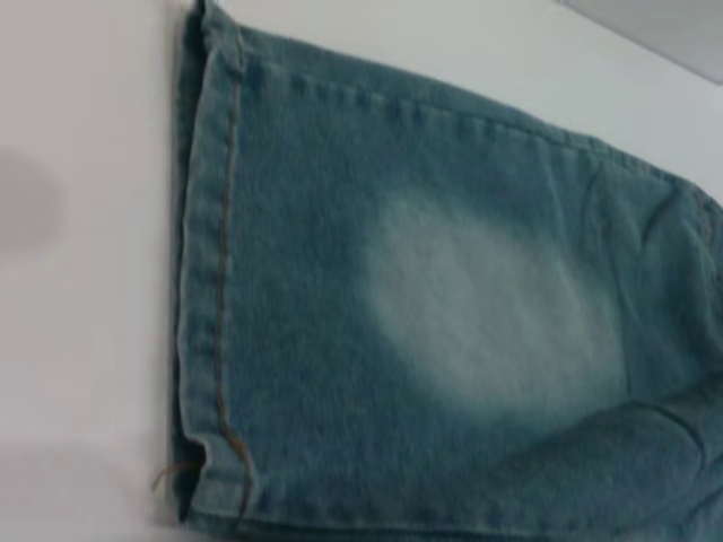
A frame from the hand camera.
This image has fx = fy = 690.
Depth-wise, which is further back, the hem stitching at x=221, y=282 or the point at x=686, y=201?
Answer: The point at x=686, y=201.
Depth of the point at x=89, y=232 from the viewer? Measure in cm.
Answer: 22.0 cm.
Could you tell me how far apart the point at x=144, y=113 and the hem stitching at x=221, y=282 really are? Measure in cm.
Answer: 6.9 cm.
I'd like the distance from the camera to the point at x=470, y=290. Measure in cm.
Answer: 31.4 cm.
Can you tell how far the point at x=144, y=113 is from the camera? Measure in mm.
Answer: 249 mm.
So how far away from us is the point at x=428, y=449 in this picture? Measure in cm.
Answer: 26.7 cm.
